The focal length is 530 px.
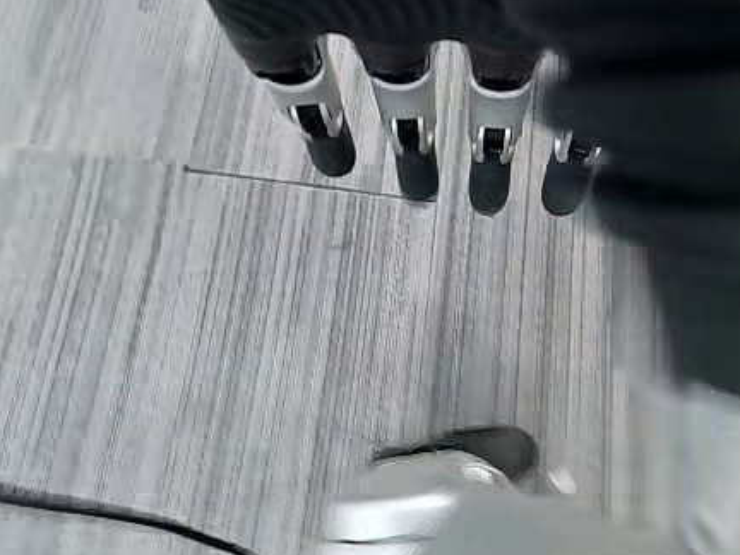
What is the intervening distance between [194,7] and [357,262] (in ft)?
1.39

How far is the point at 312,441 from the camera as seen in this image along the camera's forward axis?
0.60 m

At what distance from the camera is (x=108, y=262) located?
0.69 metres

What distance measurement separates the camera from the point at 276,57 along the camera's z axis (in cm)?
11.6

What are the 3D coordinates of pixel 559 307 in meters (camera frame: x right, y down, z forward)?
(0.229, 0.036, 0.625)

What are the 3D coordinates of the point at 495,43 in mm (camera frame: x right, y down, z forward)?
(19, -35, 82)

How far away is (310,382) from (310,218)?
20.3cm

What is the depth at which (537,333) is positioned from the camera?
2.024 ft

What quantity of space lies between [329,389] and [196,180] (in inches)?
12.18

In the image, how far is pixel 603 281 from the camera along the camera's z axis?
2.072 ft

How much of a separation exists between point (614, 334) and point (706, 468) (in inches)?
23.06

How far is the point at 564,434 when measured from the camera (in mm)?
575

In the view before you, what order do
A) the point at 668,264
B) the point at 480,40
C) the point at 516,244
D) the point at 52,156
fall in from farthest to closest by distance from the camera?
the point at 52,156, the point at 516,244, the point at 480,40, the point at 668,264

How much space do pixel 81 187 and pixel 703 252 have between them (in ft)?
2.53

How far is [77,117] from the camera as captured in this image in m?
0.76

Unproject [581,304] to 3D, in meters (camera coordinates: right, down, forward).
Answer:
(0.257, 0.031, 0.624)

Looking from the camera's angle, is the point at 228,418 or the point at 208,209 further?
the point at 208,209

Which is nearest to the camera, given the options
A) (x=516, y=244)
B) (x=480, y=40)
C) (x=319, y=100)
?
(x=480, y=40)

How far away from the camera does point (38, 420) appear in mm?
634

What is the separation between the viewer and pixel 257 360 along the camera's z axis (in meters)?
0.63

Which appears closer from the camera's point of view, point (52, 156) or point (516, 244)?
point (516, 244)

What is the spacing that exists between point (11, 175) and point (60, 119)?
0.09 metres

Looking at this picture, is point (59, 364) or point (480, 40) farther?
point (59, 364)
